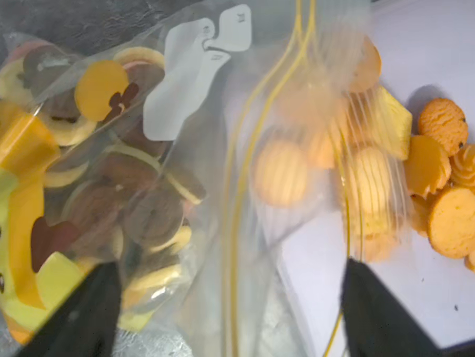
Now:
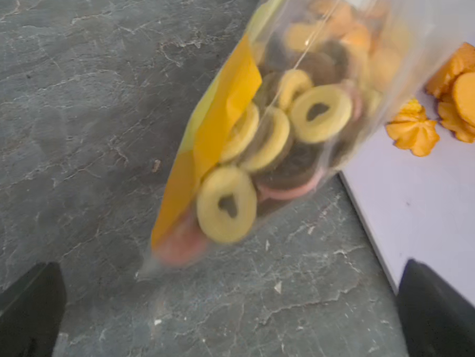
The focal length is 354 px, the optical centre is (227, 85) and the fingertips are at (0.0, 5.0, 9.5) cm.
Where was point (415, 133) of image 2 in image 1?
[379, 244]
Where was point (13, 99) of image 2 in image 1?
out of view
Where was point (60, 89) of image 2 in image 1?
out of view
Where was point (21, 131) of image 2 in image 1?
out of view
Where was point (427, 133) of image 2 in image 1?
[389, 242]
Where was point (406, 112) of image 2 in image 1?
[374, 227]
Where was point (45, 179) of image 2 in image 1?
out of view
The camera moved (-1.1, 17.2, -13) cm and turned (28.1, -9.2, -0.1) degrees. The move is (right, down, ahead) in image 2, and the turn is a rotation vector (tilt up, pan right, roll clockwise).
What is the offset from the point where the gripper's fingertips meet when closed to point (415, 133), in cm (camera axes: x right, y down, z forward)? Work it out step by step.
In image 1: (379, 244)
Lens distortion: small
With the camera's turn undone = (379, 244) rotated by (-28.1, 9.2, 0.1) degrees = (561, 592)
Parallax in y = 592 - 133 = 459 px
Pixels from centre = 592 - 85 = 507 px
Depth = (focal length * move down - pixels from centre * move ahead) / parallax = (354 * 17.2 - 507 * (-13)) / 459 = (6088.8 - (-6591)) / 459 = 12679.8 / 459 = 27.6 cm
Right of the camera: about 14.6 cm
Down from the camera: about 3.5 cm
From the fingertips = (right, down, depth) - fingertips = (14.6, 3.5, 27.6) - (0.0, 5.0, 9.5) = (14.6, -1.5, 18.1) cm
Between the fingers? no
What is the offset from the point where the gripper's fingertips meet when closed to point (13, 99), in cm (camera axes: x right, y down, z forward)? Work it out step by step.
In image 1: out of view, so can't triangulate
Depth by eye: about 26.6 cm
Right of the camera = (x - centre x) * depth / focal length = (13 - 227) * 26.6 / 354 = -16.1 cm
Down from the camera = (y - centre y) * depth / focal length = (99 - 85) * 26.6 / 354 = 1.1 cm
From the fingertips = (right, down, depth) - fingertips = (-16.1, 1.1, 26.6) - (0.0, 5.0, 9.5) = (-16.1, -3.9, 17.1) cm
Between the fingers? no
